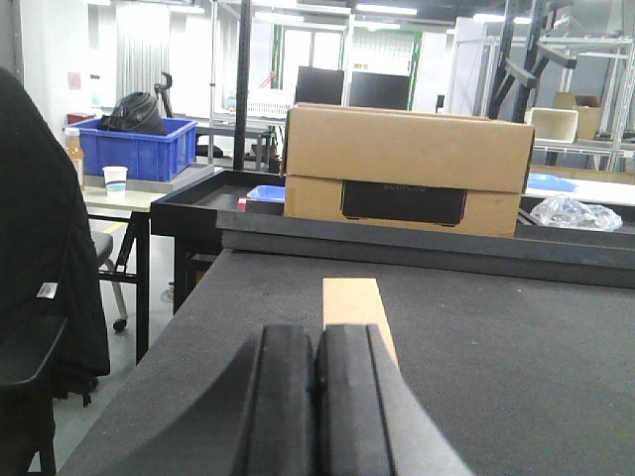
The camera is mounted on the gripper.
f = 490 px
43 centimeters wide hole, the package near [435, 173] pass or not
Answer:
Yes
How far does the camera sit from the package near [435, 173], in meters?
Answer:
0.954
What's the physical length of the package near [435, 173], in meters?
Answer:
0.468
